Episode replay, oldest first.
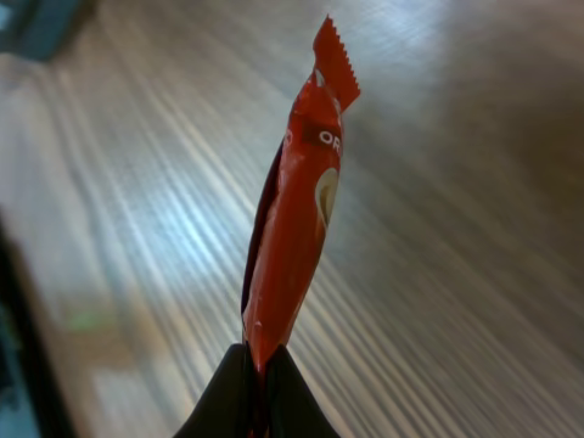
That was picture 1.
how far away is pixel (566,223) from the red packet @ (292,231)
~0.115 metres
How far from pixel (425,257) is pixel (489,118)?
~0.062 metres
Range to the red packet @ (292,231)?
~0.092 metres
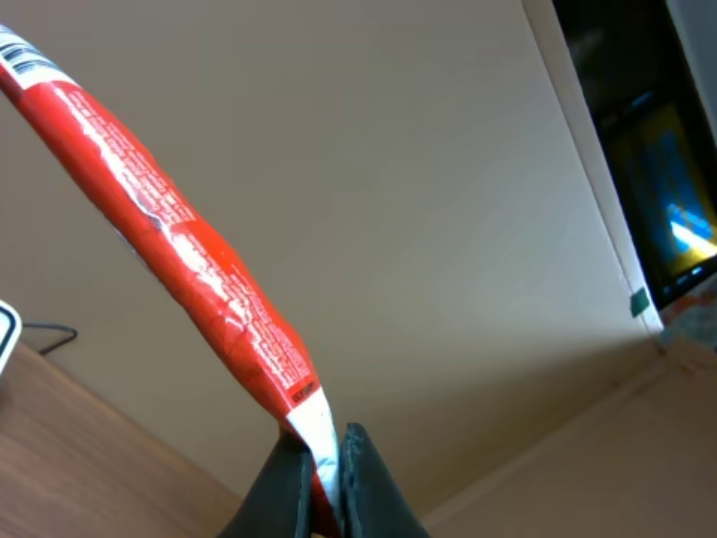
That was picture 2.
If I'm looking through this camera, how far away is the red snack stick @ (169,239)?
~0.074 metres
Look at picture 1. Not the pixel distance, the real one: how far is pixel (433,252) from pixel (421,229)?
~0.011 metres
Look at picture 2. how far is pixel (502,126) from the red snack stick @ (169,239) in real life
~0.622 metres
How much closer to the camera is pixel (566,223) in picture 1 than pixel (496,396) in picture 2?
0.689 metres
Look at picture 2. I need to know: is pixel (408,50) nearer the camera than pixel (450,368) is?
Yes
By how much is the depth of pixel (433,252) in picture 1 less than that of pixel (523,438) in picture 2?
0.731 metres
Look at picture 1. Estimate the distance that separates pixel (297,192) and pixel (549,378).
~0.123 metres
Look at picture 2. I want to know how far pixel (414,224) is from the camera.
~0.662 metres
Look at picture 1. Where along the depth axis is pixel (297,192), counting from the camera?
~0.094 metres
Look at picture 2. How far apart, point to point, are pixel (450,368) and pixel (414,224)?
~0.262 metres
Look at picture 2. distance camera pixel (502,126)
~0.631 metres
